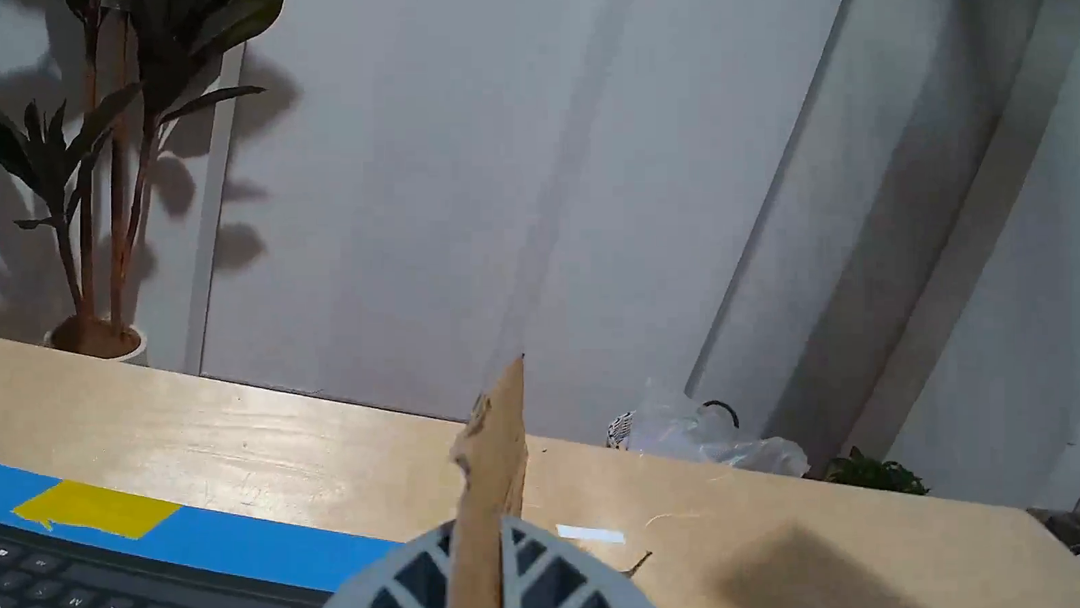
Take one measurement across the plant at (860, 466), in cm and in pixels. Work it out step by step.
Actual size ≈ 25.3 cm
Opposite edges: (830, 462), (915, 475)
Apparent size = sqrt((915 - 830)^2 + (475 - 462)^2) = 86 px
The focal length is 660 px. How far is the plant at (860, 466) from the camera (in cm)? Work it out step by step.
Distance from the camera = focal length * actual size / apparent size = 660 * 25.3 / 86 = 194.2 cm
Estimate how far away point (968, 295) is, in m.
1.842
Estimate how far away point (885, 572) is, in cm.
44.4
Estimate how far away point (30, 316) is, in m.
1.494
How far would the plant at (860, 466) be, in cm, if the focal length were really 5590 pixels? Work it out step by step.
Distance from the camera = focal length * actual size / apparent size = 5590 * 25.3 / 86 = 1644.5 cm
